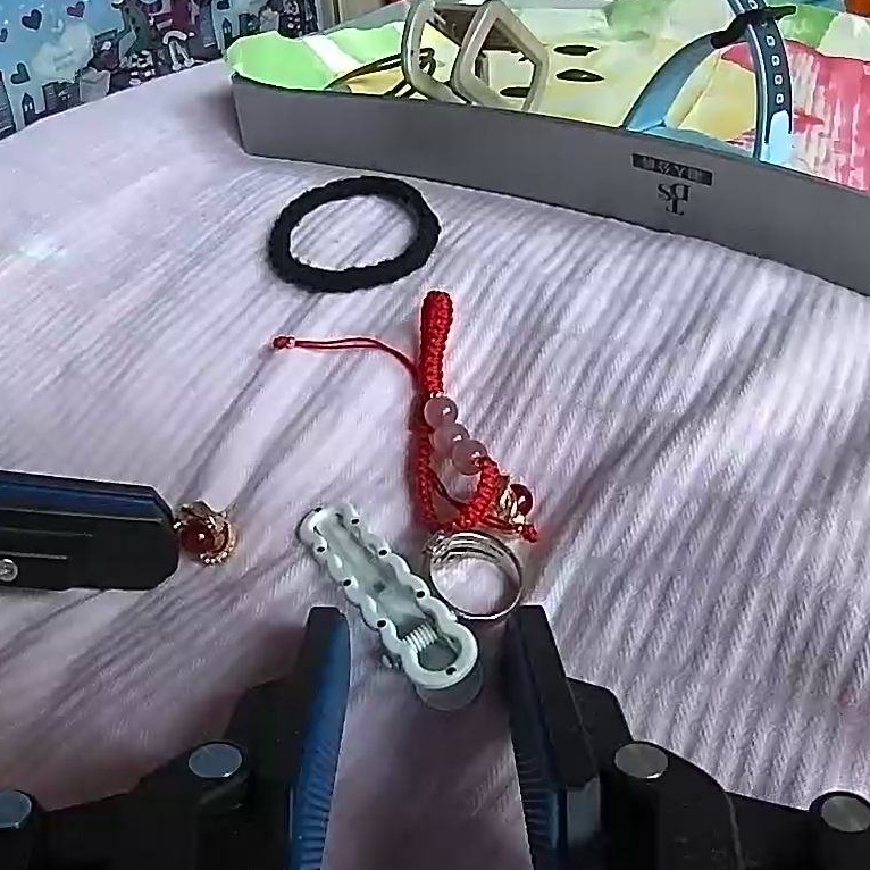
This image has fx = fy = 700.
1. Toward which side of the frame must the white plastic hair clip at (383, 590) be moved to get to the red stone at (203, 535)? Say left or right.
left
2. Does the white plastic hair clip at (383, 590) have a width below 3 centimeters? Yes or no?
yes
